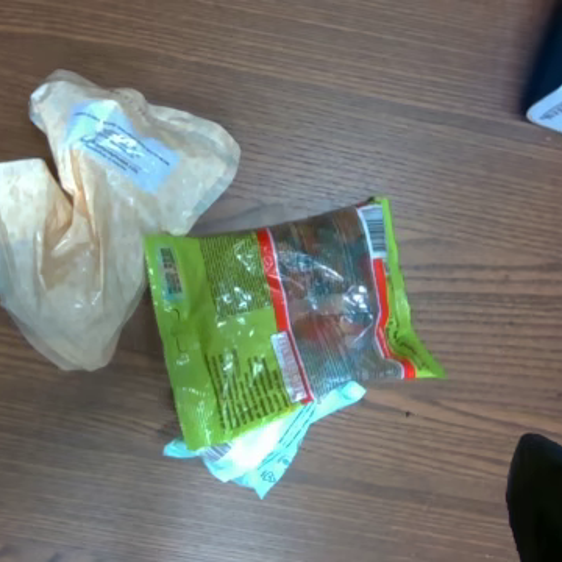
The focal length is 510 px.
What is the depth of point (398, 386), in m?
0.386
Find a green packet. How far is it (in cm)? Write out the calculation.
Pixel: (283, 305)
Endpoints: (165, 345), (404, 290)
Size in pixels = sqrt((404 - 165)^2 + (345 - 290)^2) = 245 px
Physical size: about 17.3 cm
Depth = focal length * physical size / size in pixels = 510 * 17.3 / 245 = 36.0 cm
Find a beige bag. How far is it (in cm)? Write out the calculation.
Pixel: (147, 158)
Endpoints: (3, 305), (143, 99)
Size in pixels = sqrt((143 - 3)^2 + (305 - 99)^2) = 249 px
Physical size: about 16.0 cm
Depth = focal length * physical size / size in pixels = 510 * 16.0 / 249 = 32.8 cm
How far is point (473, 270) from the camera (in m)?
0.384
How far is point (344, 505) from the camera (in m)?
0.390
